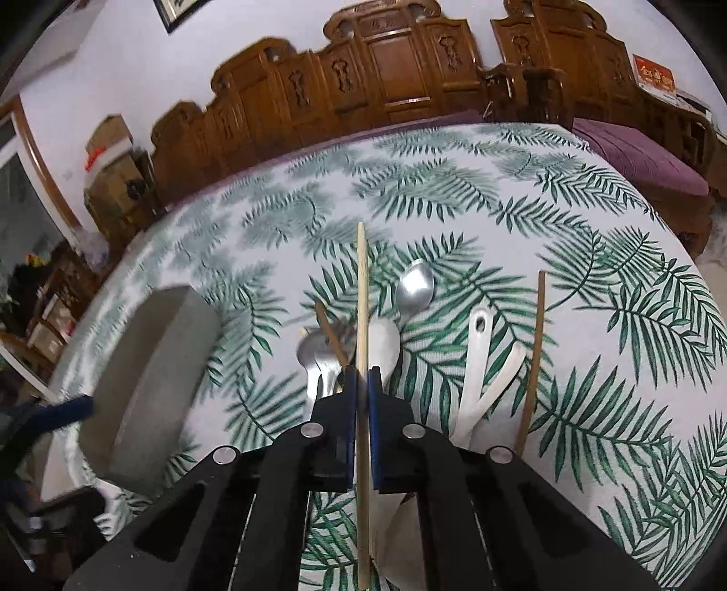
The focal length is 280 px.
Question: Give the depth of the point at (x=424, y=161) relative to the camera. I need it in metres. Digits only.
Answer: 0.380

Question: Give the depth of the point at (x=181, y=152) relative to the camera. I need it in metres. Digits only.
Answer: 1.320

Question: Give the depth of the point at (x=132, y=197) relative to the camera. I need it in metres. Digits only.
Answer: 1.332

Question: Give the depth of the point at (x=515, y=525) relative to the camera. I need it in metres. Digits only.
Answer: 0.041

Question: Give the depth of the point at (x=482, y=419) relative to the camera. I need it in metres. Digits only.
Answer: 0.138

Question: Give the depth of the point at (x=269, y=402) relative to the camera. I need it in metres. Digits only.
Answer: 0.188

